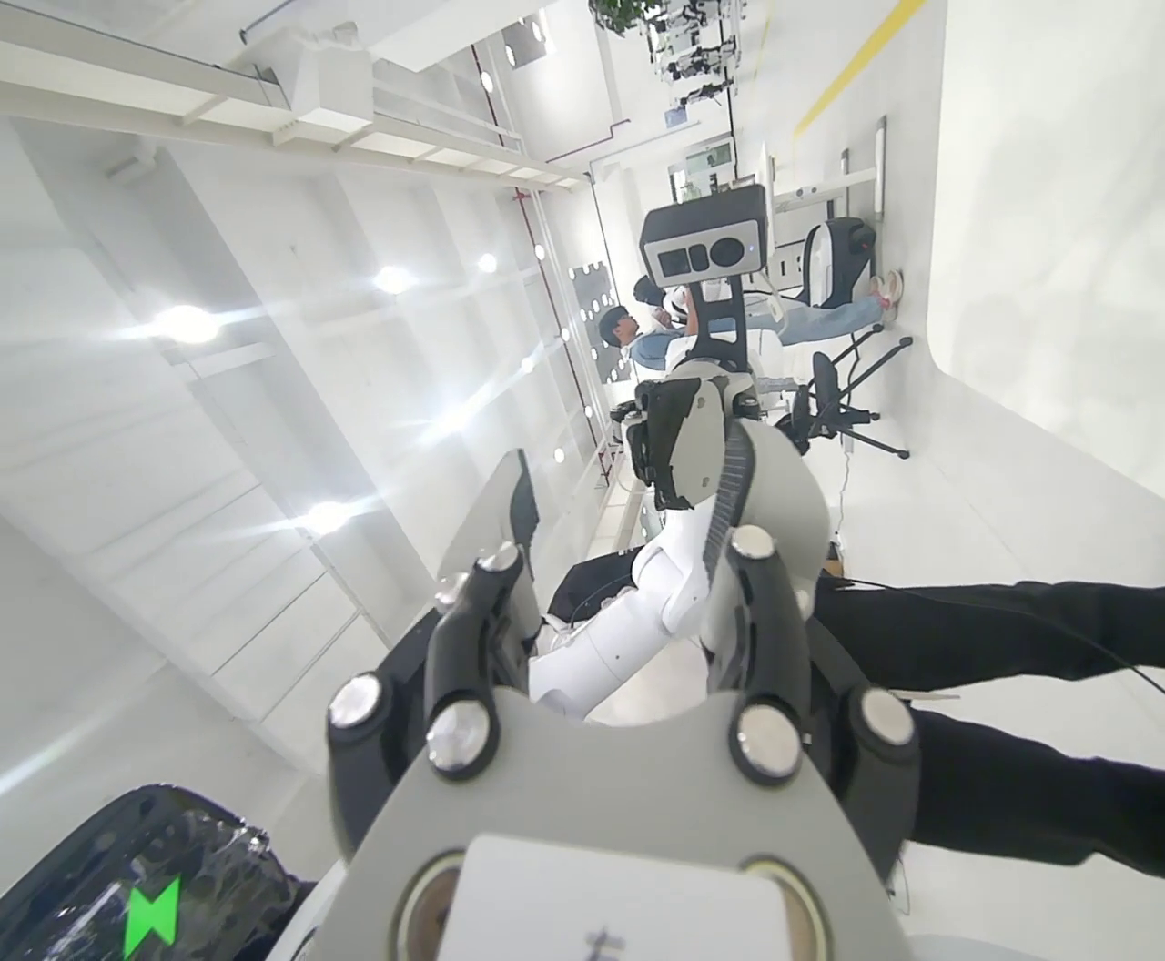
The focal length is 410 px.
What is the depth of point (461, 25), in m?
4.014
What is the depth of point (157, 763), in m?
2.628
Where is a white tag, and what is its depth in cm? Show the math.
Location: (528, 899)
Edge pixels: (454, 897), (782, 897)
Size in the image = 782 - 454 = 328 px
Actual size ≈ 3.6 cm
Distance = focal length · actual size / size in the image = 410 · 3.6 / 328 = 4.5 cm
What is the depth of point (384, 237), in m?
4.181
